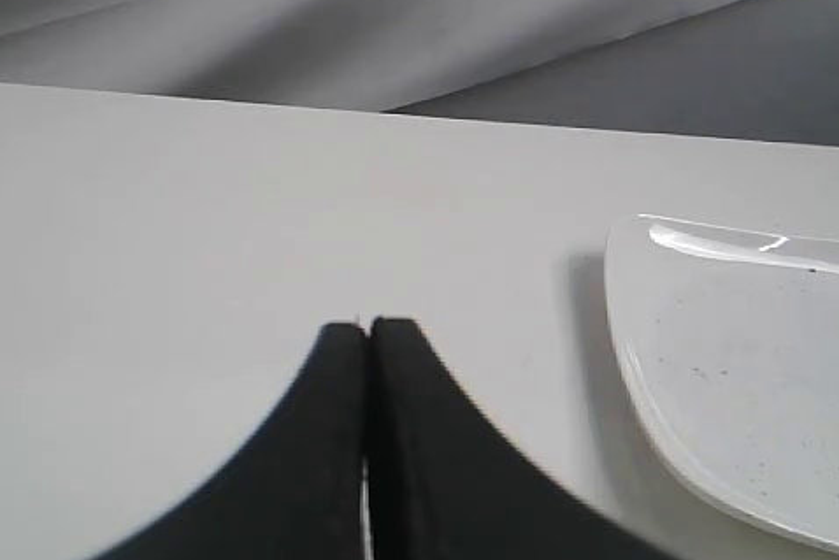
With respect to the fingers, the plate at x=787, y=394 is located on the right.
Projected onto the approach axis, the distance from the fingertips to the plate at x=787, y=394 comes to 23.6 cm.
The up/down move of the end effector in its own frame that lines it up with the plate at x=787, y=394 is 15.4 cm down.
